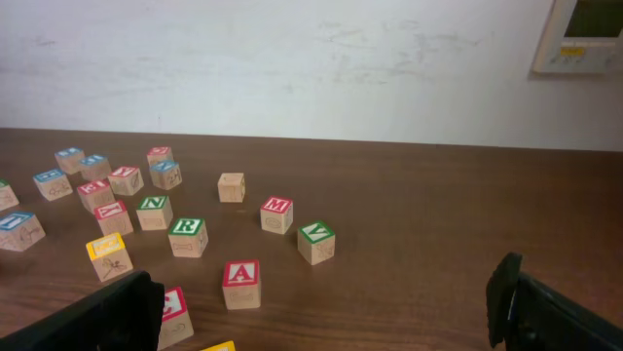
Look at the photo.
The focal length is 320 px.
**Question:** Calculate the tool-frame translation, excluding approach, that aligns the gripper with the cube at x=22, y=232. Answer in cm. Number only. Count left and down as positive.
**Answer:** 31.8, 13.1

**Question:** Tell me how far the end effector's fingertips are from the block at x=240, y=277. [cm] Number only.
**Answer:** 20.2

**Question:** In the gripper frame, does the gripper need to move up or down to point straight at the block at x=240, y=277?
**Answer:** down

